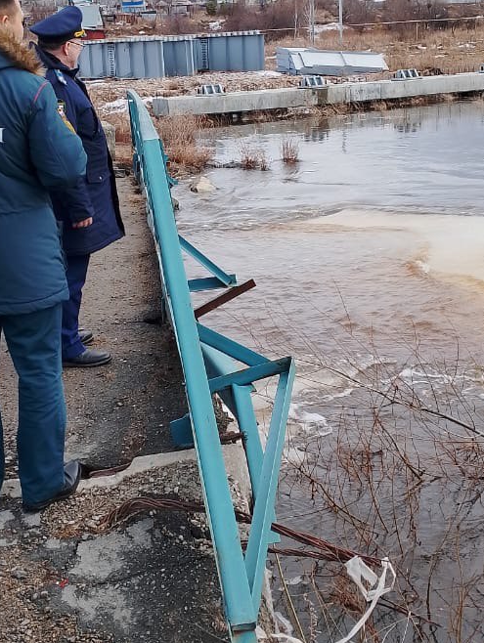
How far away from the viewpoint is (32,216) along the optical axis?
10.8 ft

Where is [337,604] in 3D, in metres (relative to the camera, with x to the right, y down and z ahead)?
(0.37, 1.09, 3.71)

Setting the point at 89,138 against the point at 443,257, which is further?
the point at 443,257

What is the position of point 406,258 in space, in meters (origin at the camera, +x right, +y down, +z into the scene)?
(1.68, -0.66, 9.60)

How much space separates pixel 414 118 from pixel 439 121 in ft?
3.55

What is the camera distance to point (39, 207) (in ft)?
10.9

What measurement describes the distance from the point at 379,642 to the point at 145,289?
3921 millimetres

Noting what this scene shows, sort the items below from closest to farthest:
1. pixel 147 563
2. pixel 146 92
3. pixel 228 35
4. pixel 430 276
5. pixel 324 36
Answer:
pixel 147 563
pixel 430 276
pixel 146 92
pixel 228 35
pixel 324 36

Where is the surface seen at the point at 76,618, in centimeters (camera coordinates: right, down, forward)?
(-52, 93, 300)

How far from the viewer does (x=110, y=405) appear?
4688 mm

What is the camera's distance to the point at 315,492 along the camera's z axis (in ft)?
15.4

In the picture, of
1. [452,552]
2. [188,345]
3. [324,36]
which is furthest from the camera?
[324,36]

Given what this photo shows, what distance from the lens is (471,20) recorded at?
63.1 metres

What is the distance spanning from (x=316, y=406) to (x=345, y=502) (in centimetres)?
114

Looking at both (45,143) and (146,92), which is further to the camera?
(146,92)

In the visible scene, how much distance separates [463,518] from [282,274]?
4.86m

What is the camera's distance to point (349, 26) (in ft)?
198

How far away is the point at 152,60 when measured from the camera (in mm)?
33773

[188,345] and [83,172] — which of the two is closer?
[188,345]

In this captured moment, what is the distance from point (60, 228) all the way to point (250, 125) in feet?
65.2

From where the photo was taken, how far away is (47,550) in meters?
3.35

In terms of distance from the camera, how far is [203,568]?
3.27 m

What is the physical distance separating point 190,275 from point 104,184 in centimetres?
355
